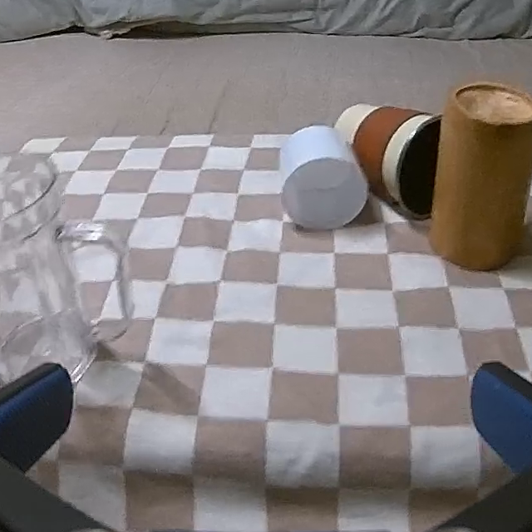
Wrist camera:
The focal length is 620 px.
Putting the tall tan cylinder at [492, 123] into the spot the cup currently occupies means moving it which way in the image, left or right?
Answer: Left
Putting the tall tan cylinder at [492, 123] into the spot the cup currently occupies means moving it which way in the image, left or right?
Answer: Left
